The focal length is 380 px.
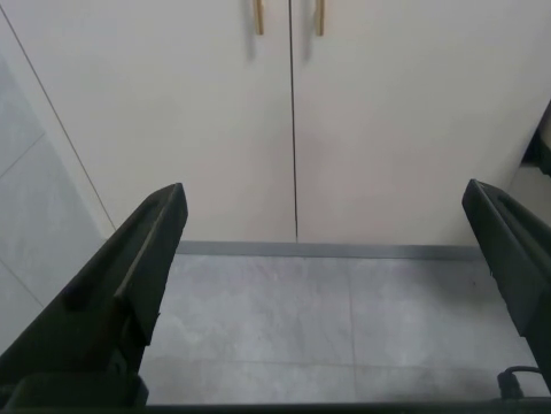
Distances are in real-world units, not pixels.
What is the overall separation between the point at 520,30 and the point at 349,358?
0.66 meters

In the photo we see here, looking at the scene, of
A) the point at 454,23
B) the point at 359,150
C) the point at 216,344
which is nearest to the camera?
the point at 454,23

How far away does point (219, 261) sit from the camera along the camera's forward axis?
0.98 m

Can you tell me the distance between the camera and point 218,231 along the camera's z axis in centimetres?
84.6

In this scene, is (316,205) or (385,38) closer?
(385,38)

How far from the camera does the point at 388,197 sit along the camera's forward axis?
0.74 meters

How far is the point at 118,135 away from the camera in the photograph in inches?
26.93

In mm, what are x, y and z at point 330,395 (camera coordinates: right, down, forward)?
(107, 367, 715)

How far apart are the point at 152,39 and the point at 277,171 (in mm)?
301

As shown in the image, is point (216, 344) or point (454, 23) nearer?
point (454, 23)

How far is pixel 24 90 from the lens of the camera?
25.00 inches

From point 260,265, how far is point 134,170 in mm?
388

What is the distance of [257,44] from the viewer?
55.0 centimetres

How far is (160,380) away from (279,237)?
382 millimetres

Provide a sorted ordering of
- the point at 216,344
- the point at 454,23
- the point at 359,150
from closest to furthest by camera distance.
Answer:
the point at 454,23 < the point at 359,150 < the point at 216,344

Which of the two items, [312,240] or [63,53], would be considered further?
[312,240]

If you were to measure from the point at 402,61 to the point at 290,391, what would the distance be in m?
0.63

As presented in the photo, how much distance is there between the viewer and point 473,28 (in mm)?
504

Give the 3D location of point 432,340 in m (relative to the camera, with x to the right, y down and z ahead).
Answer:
(0.339, 0.289, 0.777)

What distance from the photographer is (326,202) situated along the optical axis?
0.76 metres

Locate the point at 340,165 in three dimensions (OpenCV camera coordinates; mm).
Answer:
(123, -79, 693)

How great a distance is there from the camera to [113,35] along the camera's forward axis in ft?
1.84

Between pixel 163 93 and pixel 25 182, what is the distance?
27.9 cm
